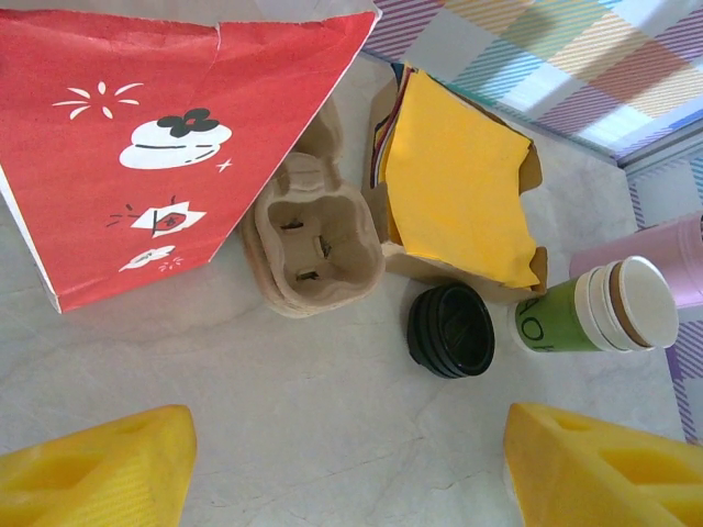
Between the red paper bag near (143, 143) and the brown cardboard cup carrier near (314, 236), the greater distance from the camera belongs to the brown cardboard cup carrier.
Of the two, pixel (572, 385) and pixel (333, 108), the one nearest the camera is pixel (333, 108).
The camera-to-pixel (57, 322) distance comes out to 0.293 m.
